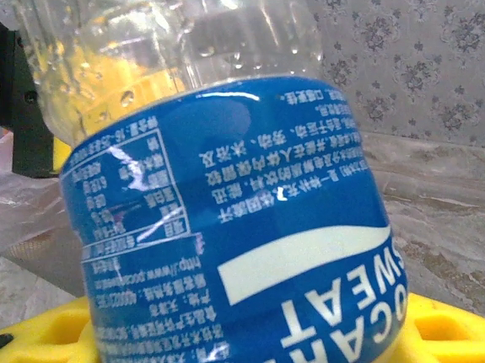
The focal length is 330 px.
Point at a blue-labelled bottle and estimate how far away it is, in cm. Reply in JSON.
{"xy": [226, 210], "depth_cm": 4.6}
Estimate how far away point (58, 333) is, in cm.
6.7
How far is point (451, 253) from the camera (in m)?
0.385
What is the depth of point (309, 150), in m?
0.050
